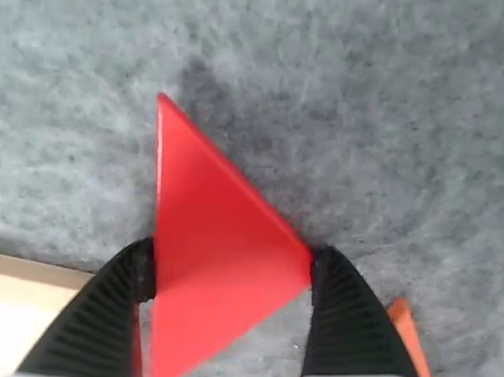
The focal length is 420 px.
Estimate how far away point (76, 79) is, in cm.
10.5
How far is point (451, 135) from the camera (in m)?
0.11
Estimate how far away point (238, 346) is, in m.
0.14
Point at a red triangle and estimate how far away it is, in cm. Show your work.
Location: (232, 263)
Edges: (154, 243), (306, 247)
Size in pixels = sqrt((306 - 154)^2 + (247 - 243)^2) = 152 px
Actual size ≈ 4.2 cm
Depth = focal length * actual size / size in pixels = 420 * 4.2 / 152 = 11.6 cm
